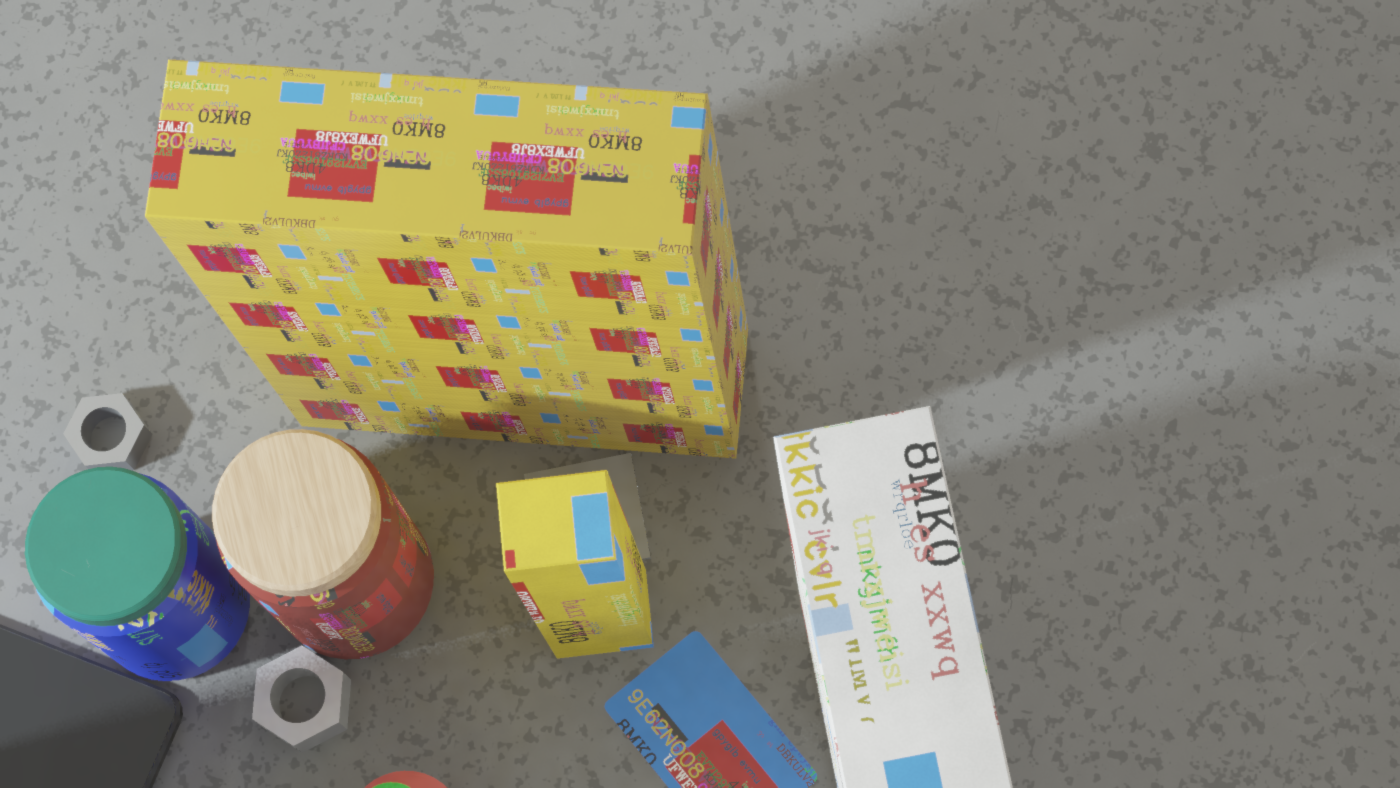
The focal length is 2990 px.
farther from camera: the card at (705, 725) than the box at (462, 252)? yes
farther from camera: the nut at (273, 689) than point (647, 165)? yes
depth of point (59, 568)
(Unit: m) 1.22 metres
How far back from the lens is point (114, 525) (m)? 1.22 metres
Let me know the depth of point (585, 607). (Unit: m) 1.23 metres
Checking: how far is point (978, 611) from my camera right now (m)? 1.32 metres
